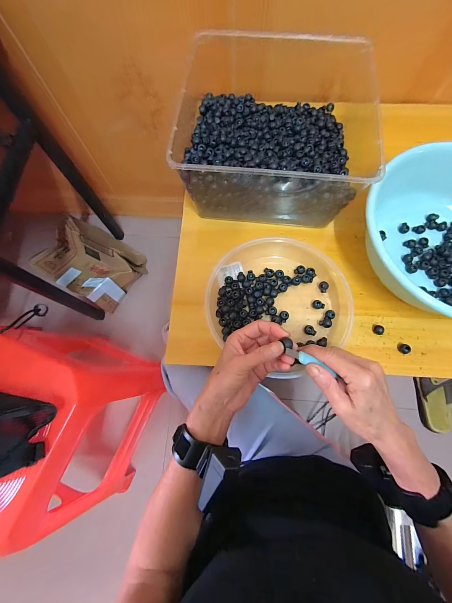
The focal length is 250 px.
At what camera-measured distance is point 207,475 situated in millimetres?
266

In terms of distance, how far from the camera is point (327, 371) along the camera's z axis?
27.2 centimetres

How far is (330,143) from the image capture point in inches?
17.70

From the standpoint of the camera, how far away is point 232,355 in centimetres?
30.2

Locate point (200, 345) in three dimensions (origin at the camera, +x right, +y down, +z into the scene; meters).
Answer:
(-0.044, 0.077, 0.436)

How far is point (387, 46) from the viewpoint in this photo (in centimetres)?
50.7

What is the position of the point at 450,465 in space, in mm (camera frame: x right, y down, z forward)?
(728, 534, 812)

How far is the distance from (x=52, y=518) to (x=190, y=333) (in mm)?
447

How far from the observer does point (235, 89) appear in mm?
575

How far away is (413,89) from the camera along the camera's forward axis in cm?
54.8

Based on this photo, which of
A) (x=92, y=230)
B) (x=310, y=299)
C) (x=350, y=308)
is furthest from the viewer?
(x=92, y=230)

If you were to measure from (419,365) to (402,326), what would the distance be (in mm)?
65

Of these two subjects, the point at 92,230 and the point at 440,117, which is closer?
the point at 440,117

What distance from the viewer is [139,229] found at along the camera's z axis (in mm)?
1070

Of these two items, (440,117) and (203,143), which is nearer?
(203,143)

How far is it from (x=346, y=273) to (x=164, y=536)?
1.474ft

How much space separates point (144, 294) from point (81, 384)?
55.5 centimetres

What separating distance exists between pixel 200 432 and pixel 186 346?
16.4cm

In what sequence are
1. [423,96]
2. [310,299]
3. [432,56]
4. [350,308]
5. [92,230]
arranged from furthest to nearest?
[92,230] → [423,96] → [432,56] → [310,299] → [350,308]

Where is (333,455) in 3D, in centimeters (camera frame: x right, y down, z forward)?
(17.5, 25.2, 40.8)

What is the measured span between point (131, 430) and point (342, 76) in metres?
0.96

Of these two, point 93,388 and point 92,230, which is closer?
point 93,388

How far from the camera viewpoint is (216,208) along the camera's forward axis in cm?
44.1
